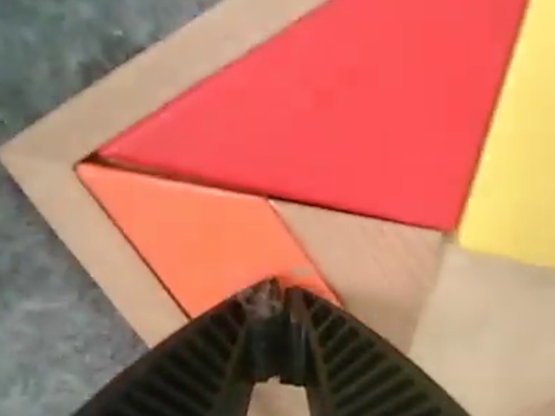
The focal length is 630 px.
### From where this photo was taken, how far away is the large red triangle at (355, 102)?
The picture puts the large red triangle at (355, 102) at a depth of 11 centimeters.

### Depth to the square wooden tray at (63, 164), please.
The square wooden tray at (63, 164) lies at roughly 12 centimeters from the camera.

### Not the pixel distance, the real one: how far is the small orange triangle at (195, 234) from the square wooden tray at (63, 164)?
The vector from the small orange triangle at (195, 234) to the square wooden tray at (63, 164) has a length of 3 centimeters.

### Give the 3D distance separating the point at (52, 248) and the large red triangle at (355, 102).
The actual distance between the point at (52, 248) and the large red triangle at (355, 102) is close to 7 centimeters.

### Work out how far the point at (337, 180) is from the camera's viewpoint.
Seen from the camera, the point at (337, 180) lies at a depth of 12 centimeters.

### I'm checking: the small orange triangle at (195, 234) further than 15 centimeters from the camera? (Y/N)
N

